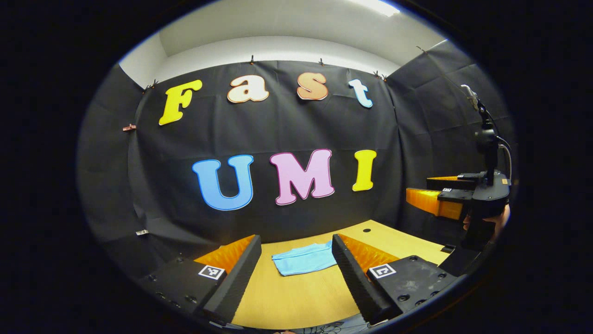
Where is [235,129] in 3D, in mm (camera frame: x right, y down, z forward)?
(-327, -234, 690)

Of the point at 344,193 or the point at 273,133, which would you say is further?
the point at 344,193

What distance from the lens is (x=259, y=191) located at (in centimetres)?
74.3

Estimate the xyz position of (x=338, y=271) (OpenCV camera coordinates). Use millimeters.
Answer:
(168, 491, 486)

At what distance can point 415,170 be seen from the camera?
785 mm

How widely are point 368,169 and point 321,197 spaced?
0.377 m

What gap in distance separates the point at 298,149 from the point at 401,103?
2.814ft

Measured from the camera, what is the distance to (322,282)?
0.424m

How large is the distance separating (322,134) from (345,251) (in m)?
0.788

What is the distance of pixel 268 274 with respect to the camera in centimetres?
50.5

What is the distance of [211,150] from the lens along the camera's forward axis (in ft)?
2.133

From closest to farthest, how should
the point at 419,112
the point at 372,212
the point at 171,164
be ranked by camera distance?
the point at 171,164
the point at 419,112
the point at 372,212

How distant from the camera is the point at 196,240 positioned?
0.676 m

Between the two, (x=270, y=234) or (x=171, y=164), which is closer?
(x=171, y=164)

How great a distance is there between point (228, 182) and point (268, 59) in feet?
3.129

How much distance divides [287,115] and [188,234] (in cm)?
101.9

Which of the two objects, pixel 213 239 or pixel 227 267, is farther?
pixel 213 239

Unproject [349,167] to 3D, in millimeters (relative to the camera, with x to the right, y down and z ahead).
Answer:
(297, -21, 873)

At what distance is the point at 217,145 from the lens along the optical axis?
0.660 meters

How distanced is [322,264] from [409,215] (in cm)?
76.1

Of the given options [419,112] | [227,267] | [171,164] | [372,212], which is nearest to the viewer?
[227,267]

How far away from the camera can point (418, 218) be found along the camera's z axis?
2.448 feet

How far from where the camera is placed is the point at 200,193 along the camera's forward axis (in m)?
0.651
